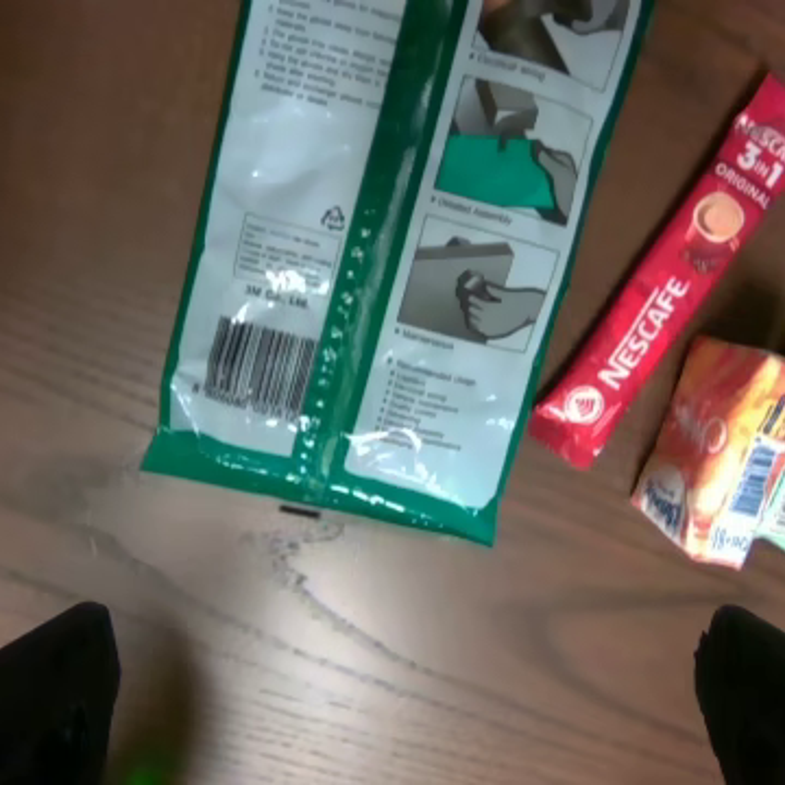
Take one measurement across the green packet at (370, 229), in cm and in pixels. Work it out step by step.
Real span ≈ 13.1 cm
Opposite edges: (206, 194), (568, 273)
Span in the image = √((568 − 206)² + (273 − 194)²) = 371 px
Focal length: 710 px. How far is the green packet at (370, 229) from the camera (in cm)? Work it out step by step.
Distance = focal length × real span / span in the image = 710 × 13.1 / 371 = 25.1 cm
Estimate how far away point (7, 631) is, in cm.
29.1
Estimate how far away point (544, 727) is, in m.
0.316
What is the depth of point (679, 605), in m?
0.306
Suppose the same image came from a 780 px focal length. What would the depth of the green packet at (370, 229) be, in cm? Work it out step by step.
Distance = focal length × real span / span in the image = 780 × 13.1 / 371 = 27.5 cm
